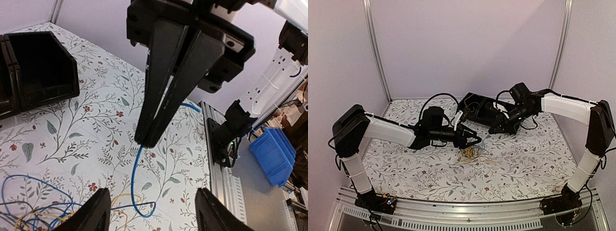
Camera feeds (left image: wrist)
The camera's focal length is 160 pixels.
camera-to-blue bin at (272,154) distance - 50.5 centimeters
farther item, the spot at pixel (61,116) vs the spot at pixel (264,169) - The spot at pixel (264,169)
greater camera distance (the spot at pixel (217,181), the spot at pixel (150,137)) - The spot at pixel (217,181)
